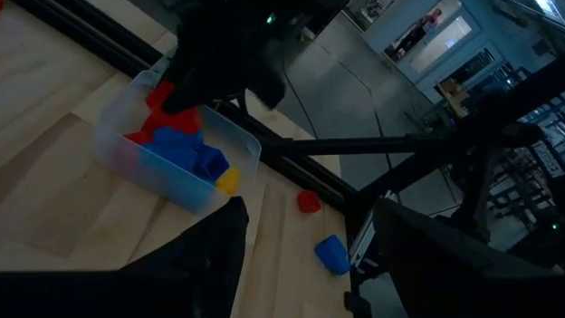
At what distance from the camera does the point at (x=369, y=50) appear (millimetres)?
About 5610 millimetres
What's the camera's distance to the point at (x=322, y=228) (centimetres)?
About 52.6 centimetres
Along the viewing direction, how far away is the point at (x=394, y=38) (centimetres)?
About 470.7 centimetres
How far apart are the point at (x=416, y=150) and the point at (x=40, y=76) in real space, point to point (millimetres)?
About 533 millimetres
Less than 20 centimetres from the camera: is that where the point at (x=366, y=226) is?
Nope
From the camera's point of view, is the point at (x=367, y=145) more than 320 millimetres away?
Yep
